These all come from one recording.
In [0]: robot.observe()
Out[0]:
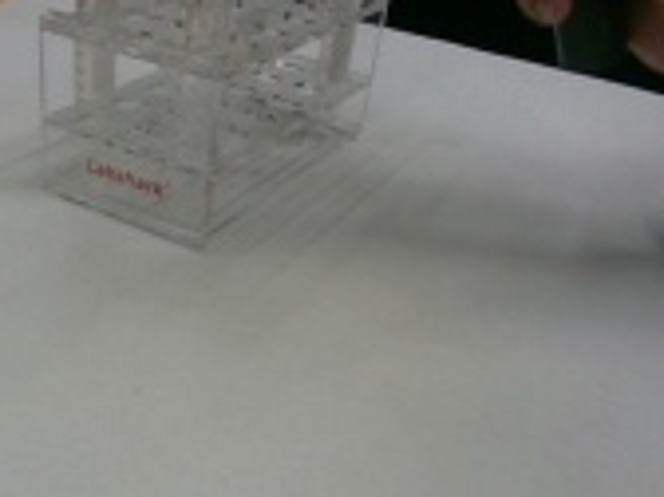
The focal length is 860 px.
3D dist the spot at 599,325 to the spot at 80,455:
196mm
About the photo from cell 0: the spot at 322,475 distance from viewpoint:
235mm
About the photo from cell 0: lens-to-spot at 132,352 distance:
267mm
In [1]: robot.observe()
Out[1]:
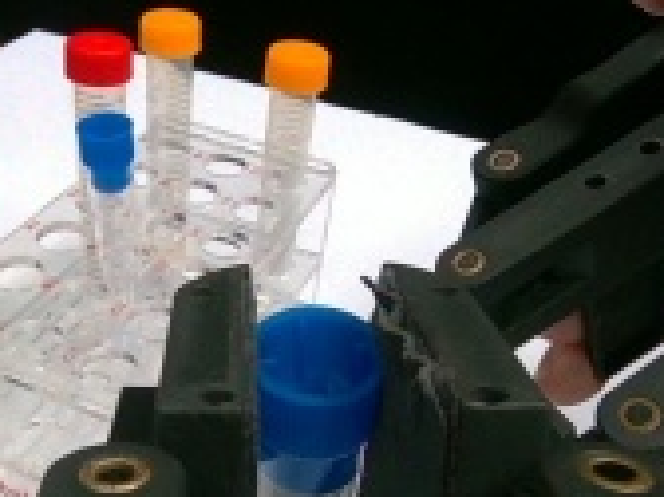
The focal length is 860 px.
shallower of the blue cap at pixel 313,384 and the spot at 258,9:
The blue cap at pixel 313,384
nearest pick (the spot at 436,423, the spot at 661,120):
The spot at 436,423
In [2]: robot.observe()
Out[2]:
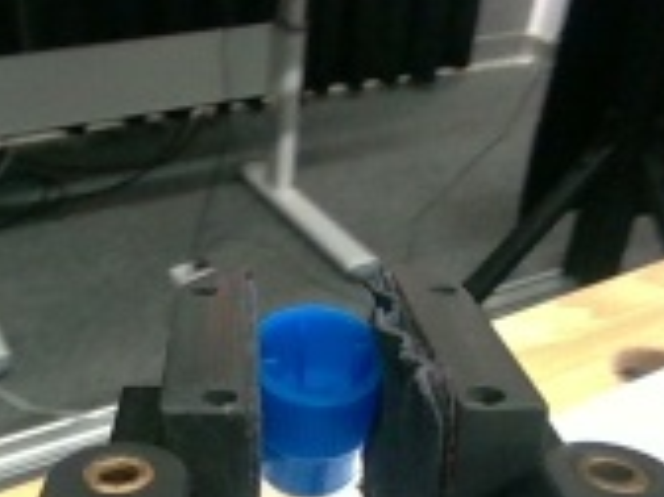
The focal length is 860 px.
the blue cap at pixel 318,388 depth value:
98mm
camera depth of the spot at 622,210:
1652mm
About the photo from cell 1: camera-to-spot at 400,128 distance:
533mm
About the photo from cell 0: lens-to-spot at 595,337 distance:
321mm
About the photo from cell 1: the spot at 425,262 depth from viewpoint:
415mm
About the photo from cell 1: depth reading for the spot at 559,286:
148mm
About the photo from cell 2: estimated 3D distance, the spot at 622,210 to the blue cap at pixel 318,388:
1643mm
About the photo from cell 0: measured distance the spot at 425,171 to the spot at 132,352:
206mm
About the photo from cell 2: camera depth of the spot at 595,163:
1612mm
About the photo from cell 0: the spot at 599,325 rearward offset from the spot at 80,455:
103mm
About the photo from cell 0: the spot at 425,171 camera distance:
428mm
